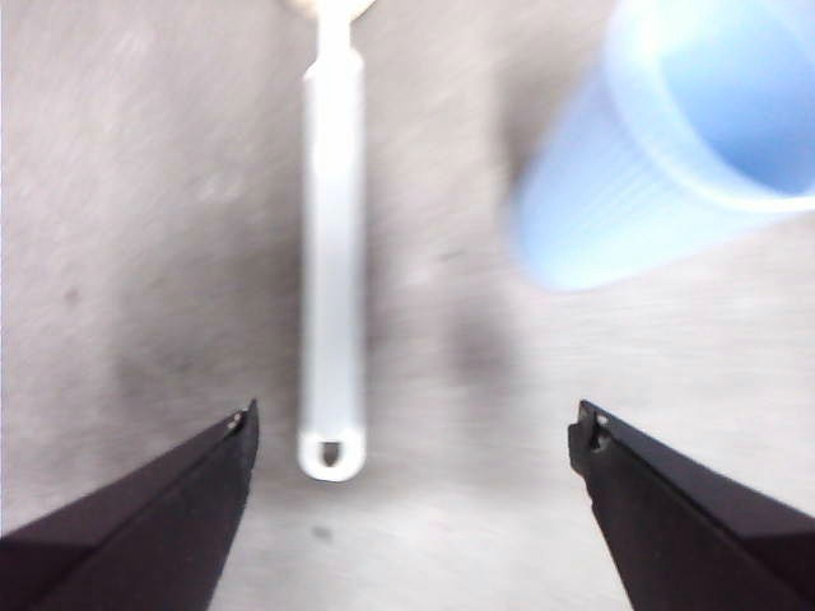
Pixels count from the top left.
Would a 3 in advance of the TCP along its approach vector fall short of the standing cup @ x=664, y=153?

No

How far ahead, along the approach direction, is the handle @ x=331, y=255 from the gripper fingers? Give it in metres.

About 0.117 m

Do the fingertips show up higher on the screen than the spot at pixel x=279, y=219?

No

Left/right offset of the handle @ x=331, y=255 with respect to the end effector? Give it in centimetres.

3.5 cm to the left

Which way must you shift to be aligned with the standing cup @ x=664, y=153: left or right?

Right

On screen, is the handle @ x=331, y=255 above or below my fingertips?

Above

